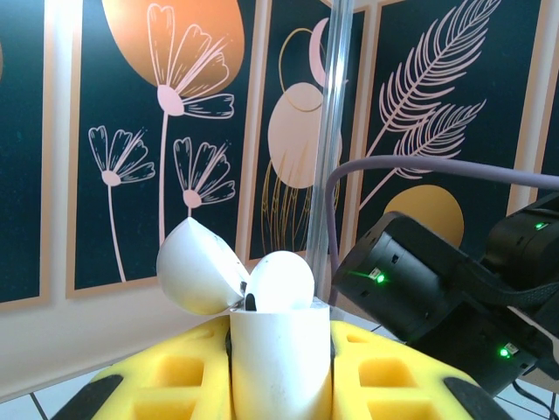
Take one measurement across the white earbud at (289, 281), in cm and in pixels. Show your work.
Actual span ≈ 1.6 cm
Endpoints: (249, 281), (314, 281)
Apparent span = 314 − 249 = 65 px
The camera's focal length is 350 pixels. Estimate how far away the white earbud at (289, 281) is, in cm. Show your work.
Distance = focal length × actual span / apparent span = 350 × 1.6 / 65 = 8.6 cm
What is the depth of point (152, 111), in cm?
54.8
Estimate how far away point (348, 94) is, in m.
0.862
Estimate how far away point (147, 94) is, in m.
0.538
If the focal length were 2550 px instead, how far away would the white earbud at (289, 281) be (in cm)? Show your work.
Distance = focal length × actual span / apparent span = 2550 × 1.6 / 65 = 62.8 cm
